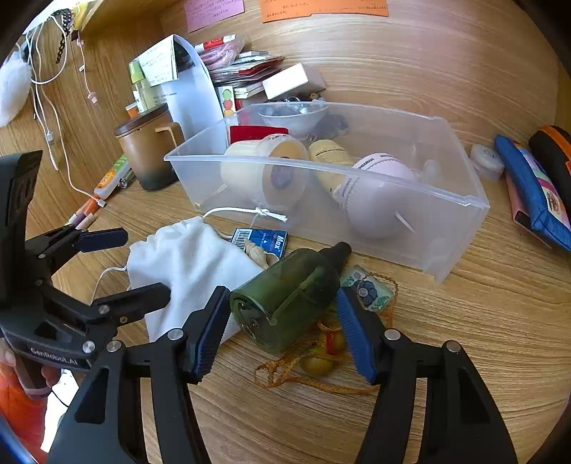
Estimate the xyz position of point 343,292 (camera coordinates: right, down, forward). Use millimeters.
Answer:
(30, 27, 102)

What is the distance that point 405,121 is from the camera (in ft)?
0.633

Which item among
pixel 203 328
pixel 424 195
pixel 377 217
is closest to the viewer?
pixel 203 328

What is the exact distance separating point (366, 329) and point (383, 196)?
0.246 ft

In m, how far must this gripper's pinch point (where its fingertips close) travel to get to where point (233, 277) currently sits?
0.034

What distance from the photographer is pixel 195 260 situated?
0.133 metres

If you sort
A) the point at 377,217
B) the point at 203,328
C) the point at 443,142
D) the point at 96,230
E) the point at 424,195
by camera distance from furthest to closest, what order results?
the point at 96,230 > the point at 443,142 > the point at 377,217 > the point at 424,195 > the point at 203,328

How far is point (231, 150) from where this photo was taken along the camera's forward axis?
189 mm

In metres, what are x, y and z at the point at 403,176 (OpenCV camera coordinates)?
(0.079, -0.040, 0.125)

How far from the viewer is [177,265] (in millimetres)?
125

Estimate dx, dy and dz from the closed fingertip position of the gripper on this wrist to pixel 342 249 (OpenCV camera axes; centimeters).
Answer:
(4.2, -2.8, 2.5)

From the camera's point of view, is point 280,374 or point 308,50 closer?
point 280,374

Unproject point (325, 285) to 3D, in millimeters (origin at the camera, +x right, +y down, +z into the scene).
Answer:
(23, 25, 112)

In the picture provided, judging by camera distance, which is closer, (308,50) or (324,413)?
(324,413)

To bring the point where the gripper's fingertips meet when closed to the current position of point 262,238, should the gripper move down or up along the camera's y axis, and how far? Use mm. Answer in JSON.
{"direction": "up", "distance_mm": 36}

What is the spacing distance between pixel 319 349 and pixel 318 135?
0.253 meters

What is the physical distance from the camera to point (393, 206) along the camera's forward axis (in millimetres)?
115

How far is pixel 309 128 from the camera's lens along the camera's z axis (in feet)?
0.869

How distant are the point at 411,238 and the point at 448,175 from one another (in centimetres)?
9.0

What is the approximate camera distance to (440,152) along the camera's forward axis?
0.183 m

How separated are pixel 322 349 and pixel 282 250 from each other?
8.5cm

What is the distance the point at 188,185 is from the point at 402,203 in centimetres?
18.8

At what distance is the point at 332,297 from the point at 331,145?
0.185 m

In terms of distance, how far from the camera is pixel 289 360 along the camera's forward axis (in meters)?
0.110

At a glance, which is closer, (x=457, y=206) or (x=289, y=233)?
(x=457, y=206)

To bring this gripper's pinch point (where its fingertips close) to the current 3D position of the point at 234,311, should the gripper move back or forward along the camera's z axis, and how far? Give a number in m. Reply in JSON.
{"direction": "back", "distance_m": 0.023}

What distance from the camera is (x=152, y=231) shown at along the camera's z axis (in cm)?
22.6
